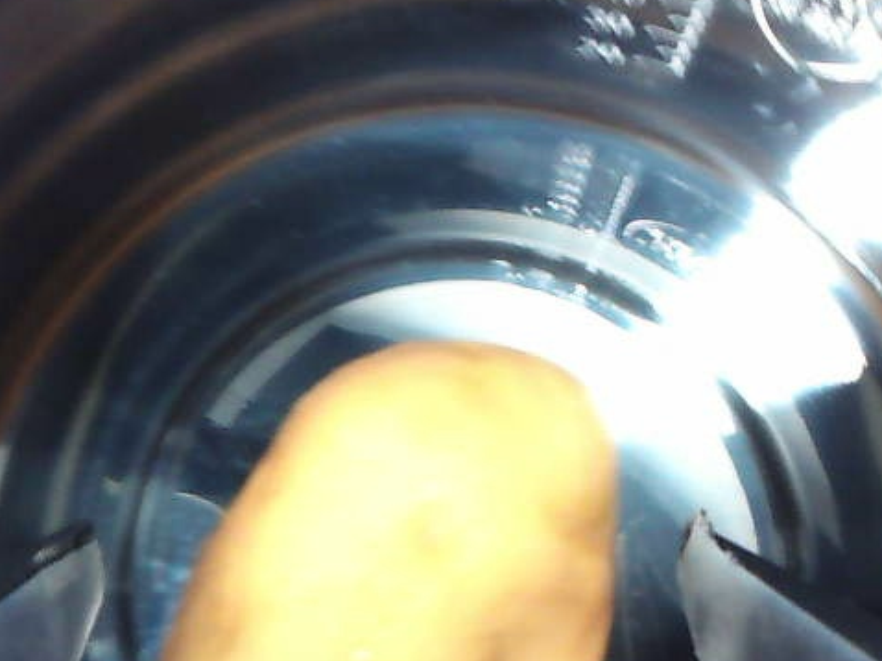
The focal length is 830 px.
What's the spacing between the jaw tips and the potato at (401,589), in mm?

Approx. 35 mm.

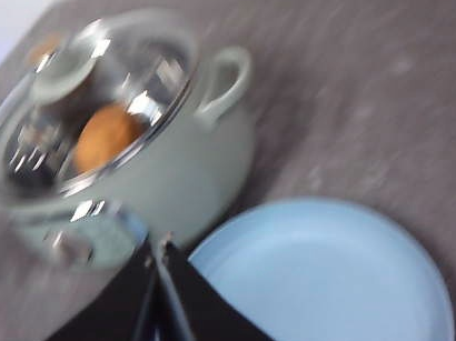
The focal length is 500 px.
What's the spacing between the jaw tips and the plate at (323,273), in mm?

Approx. 275 mm.

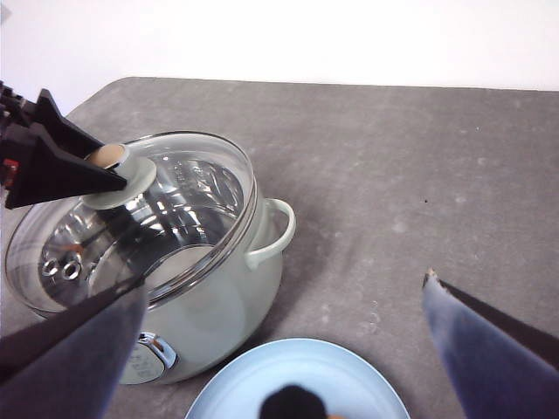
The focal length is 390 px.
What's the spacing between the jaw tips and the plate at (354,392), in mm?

Approx. 264 mm.

